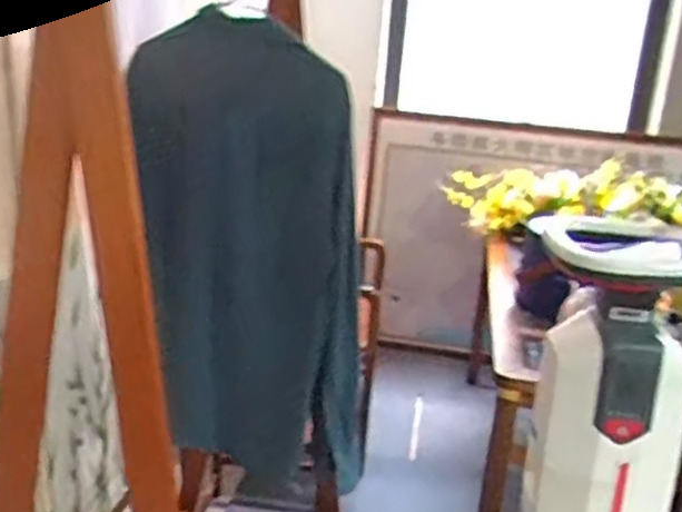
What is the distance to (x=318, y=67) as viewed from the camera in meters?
1.05

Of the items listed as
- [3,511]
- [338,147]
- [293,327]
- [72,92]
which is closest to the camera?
[72,92]

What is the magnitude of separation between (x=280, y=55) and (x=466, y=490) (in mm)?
2076

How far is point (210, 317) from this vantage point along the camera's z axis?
135.7 centimetres

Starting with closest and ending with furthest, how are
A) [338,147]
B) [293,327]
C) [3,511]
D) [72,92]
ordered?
[72,92] < [3,511] < [338,147] < [293,327]

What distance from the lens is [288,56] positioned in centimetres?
107.0

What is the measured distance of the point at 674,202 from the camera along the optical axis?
2471 mm

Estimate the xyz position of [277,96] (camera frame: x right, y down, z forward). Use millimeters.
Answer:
(-93, -235, 1112)

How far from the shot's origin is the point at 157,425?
776 millimetres

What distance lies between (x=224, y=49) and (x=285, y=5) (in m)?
0.34

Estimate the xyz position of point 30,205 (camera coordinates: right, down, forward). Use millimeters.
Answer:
(-296, -48, 721)

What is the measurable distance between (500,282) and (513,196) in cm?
50.3

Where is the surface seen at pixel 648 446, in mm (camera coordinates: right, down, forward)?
(473, 294, 1157)

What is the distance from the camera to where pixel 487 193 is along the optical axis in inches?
111.20

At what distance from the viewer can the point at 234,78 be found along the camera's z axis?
115.0 centimetres

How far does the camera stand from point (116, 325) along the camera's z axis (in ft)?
2.44

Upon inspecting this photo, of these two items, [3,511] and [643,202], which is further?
[643,202]

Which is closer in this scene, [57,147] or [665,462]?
[57,147]

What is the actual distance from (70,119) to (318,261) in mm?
557

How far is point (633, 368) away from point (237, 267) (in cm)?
65.3

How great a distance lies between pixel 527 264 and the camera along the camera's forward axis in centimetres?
207.2

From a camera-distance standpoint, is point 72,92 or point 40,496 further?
point 40,496

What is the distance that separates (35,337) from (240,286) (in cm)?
54.2
